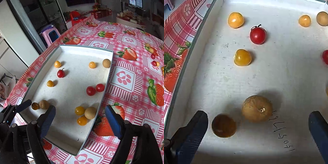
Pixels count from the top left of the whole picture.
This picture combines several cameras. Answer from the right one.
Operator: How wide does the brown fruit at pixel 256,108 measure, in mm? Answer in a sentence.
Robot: The span of the brown fruit at pixel 256,108 from edge to edge is 28 mm.
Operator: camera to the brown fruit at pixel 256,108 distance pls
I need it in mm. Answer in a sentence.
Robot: Along the camera's viewing axis, the brown fruit at pixel 256,108 is 127 mm out.
